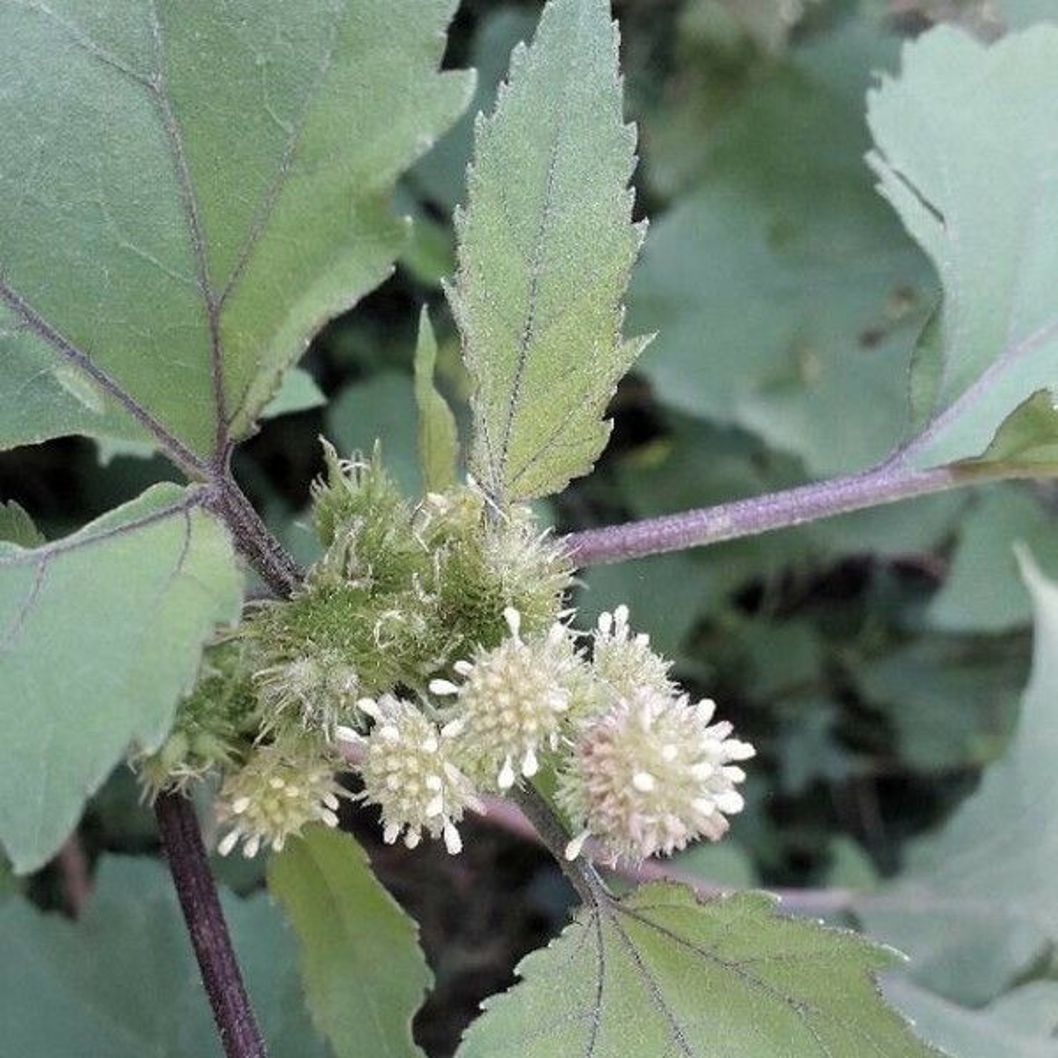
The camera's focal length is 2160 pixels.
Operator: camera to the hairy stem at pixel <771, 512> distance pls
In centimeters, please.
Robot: 13.3 centimeters
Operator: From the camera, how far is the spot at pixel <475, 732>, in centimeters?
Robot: 11.8 centimeters
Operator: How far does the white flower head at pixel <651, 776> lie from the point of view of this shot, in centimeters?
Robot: 11.5 centimeters
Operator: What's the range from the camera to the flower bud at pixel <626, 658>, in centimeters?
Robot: 12.2 centimeters
